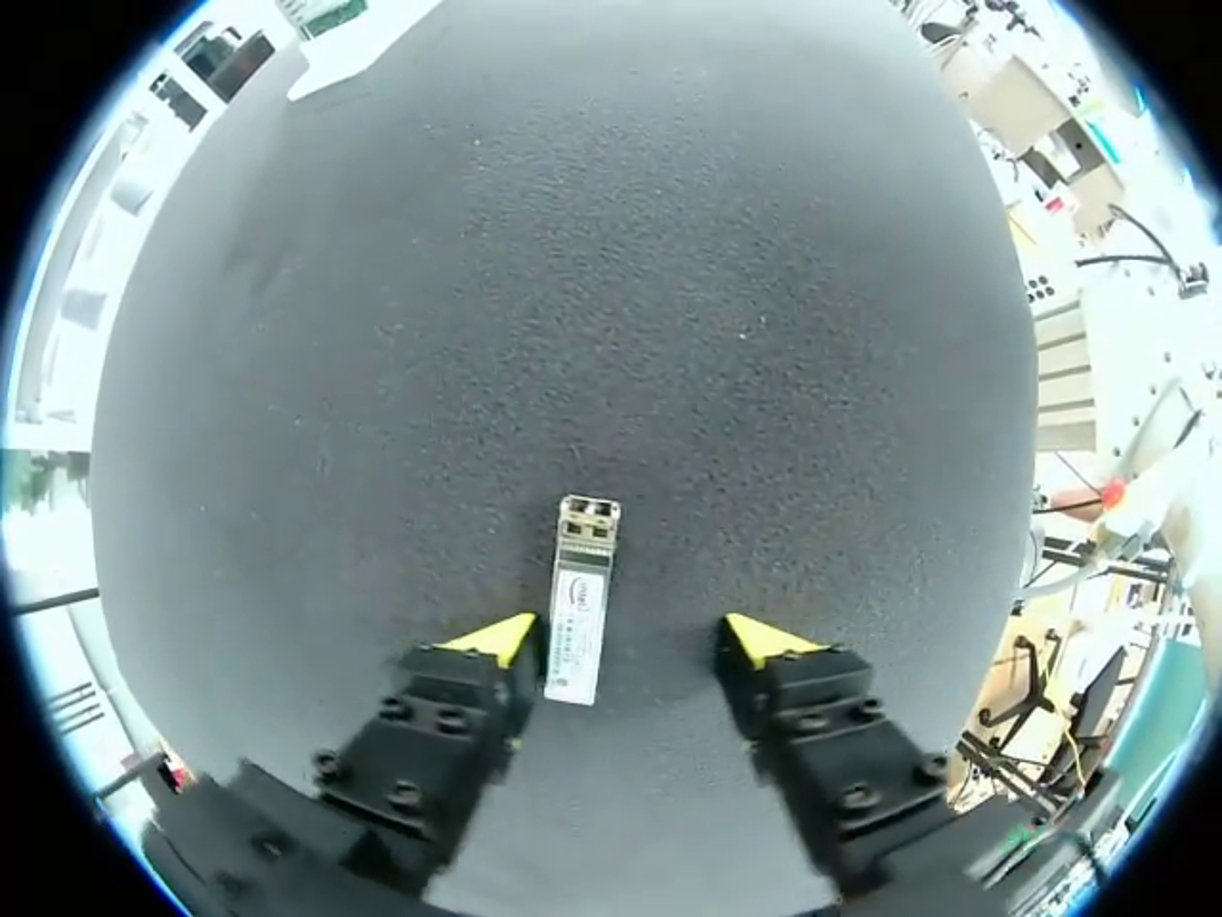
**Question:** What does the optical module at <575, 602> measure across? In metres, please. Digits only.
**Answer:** 0.014

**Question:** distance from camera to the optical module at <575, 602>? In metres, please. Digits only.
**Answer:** 0.092

